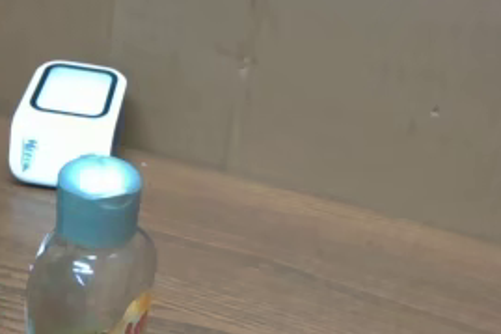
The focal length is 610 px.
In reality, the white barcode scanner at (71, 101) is 0.090 meters wide.
